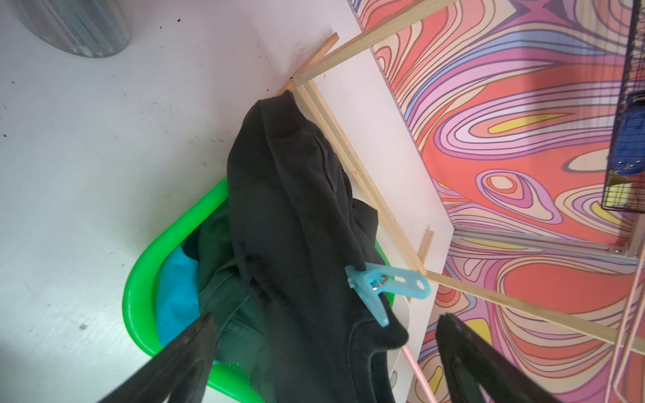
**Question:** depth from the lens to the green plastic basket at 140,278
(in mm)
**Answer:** 183 millimeters.

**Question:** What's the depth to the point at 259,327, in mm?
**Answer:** About 195 millimeters.

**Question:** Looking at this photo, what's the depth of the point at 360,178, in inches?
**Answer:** The camera is 18.5 inches from the point at 360,178.

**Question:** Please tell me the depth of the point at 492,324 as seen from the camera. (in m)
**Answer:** Approximately 0.722 meters.

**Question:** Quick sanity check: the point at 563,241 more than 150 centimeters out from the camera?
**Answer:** no

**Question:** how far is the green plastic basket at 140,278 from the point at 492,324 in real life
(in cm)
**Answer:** roughly 93.3 centimeters

